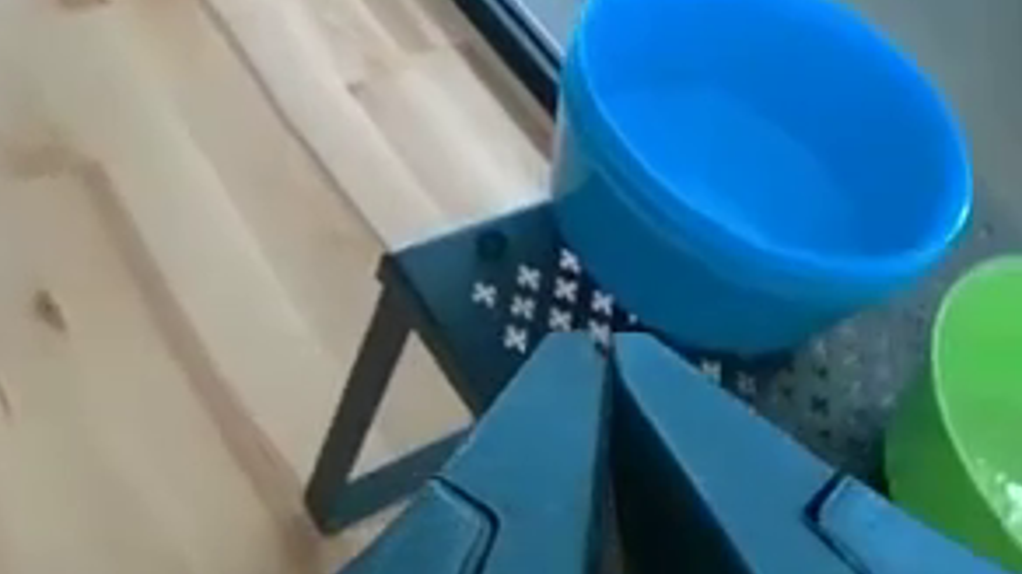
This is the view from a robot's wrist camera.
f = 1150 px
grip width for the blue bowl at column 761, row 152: 0.113m.
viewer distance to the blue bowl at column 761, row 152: 0.370m.
